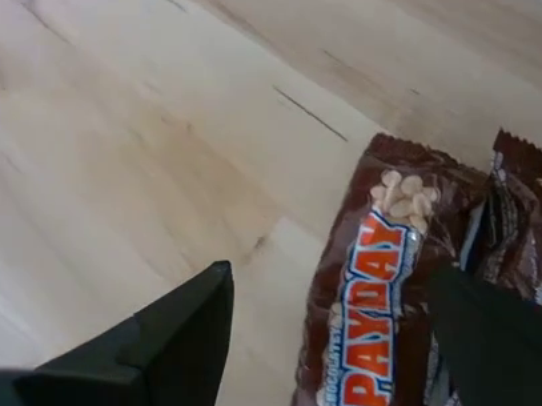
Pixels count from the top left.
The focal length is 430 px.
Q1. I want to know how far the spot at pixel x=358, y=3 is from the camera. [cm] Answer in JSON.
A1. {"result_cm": 16.6}

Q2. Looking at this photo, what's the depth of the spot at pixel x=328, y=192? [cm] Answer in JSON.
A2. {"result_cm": 14.9}

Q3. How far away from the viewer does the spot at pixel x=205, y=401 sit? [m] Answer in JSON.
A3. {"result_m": 0.083}

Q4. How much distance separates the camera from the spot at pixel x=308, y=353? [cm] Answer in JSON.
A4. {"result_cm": 12.0}

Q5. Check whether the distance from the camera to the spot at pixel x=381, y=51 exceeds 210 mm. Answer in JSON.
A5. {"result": false}

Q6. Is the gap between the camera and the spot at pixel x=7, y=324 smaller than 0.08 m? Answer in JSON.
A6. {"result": false}

